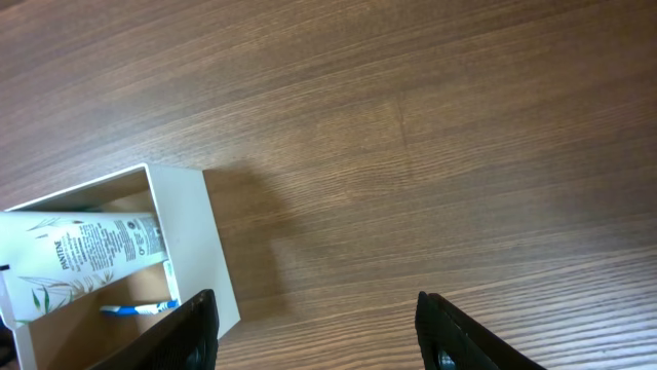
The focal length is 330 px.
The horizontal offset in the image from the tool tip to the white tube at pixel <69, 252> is 186 millimeters left.
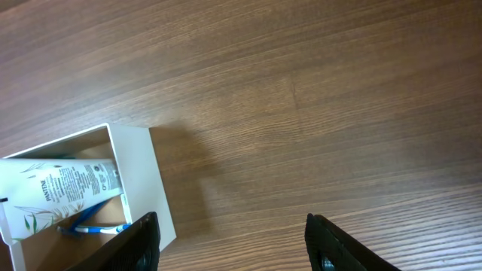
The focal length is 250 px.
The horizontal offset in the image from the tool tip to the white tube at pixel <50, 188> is 187 millimeters left.
